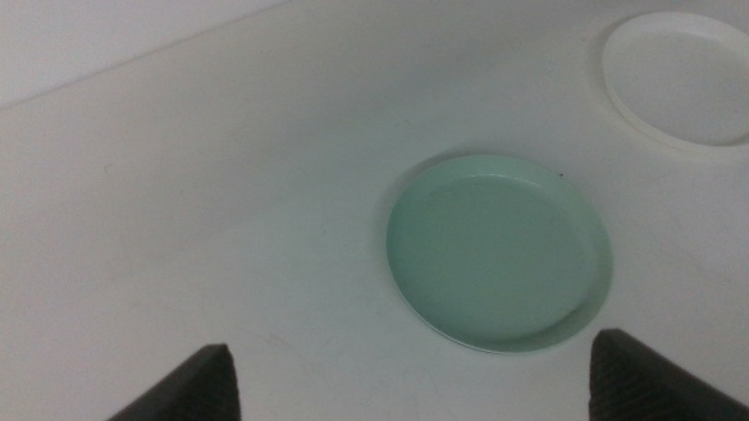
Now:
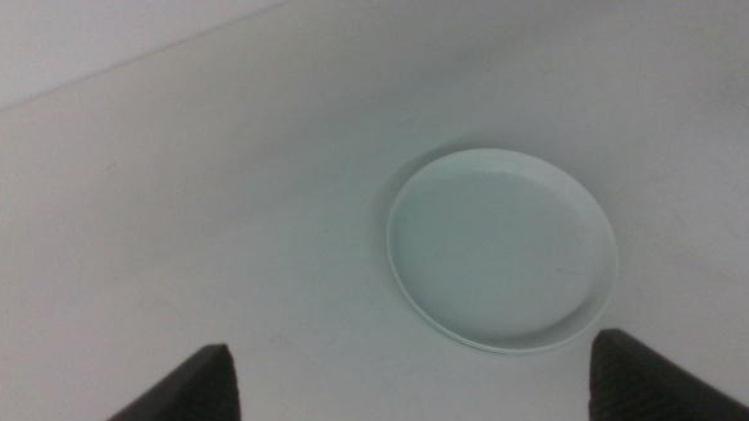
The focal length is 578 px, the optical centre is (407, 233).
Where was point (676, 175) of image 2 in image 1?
[673, 178]
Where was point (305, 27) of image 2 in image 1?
[304, 30]
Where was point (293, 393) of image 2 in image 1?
[291, 394]
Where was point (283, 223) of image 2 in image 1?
[281, 224]
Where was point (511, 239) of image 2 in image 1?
[509, 241]
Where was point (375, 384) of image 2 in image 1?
[373, 385]
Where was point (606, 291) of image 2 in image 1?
[603, 292]
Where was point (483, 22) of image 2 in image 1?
[481, 26]
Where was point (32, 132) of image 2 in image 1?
[31, 133]
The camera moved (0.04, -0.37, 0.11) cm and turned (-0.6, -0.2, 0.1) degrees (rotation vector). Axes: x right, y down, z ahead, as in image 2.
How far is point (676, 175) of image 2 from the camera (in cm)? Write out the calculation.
Same point in image 1: (673, 178)
Lens distortion: small
Corrected for the turn = (673, 178) rotated by (0.6, 0.2, -0.1) degrees = (676, 171)
Parallax in y = 171 - 175 = -4 px, too small to triangulate
Depth ≈ 53.4 cm
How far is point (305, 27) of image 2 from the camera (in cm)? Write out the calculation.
Same point in image 1: (304, 30)
Lens distortion: small
Corrected for the turn = (304, 30) rotated by (0.6, 0.2, -0.1) degrees = (305, 23)
Parallax in y = 23 - 27 = -4 px, too small to triangulate
Depth ≈ 63.9 cm
